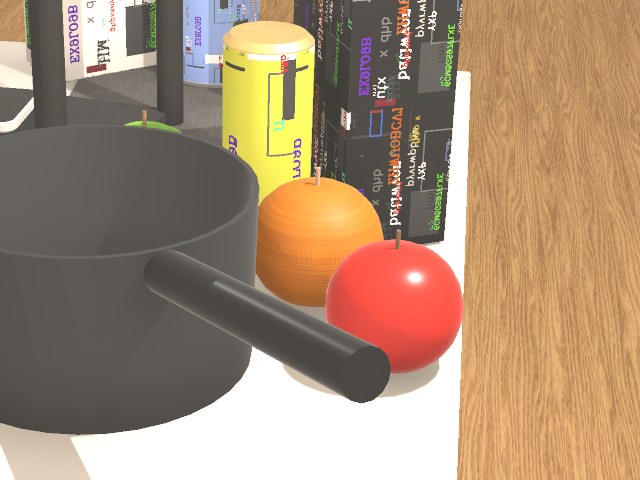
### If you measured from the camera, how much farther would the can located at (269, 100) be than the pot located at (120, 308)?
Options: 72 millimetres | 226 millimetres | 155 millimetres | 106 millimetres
155 millimetres

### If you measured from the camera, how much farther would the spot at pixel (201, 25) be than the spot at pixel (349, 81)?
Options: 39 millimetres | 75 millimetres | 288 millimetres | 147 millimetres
288 millimetres

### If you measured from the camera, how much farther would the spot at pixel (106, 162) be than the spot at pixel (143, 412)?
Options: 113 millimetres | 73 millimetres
113 millimetres

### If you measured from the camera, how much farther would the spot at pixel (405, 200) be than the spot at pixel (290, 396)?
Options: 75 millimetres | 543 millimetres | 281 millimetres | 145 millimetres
145 millimetres

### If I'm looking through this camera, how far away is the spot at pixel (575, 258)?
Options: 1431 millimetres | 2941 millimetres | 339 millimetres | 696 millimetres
2941 millimetres

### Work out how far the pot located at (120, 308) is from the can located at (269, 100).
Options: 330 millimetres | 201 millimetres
201 millimetres

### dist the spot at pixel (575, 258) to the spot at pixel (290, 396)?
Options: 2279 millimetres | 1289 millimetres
2279 millimetres

